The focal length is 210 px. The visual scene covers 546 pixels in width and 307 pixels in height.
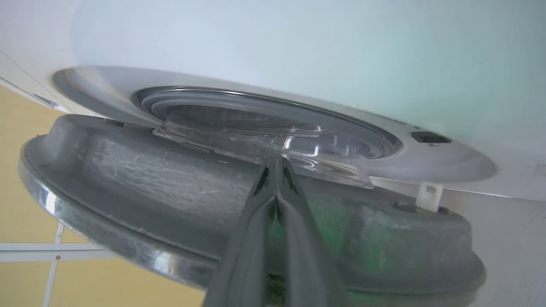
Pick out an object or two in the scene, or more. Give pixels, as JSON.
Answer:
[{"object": "clear glass bowl", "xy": [273, 144]}]

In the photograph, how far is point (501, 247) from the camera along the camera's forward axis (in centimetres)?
40.7
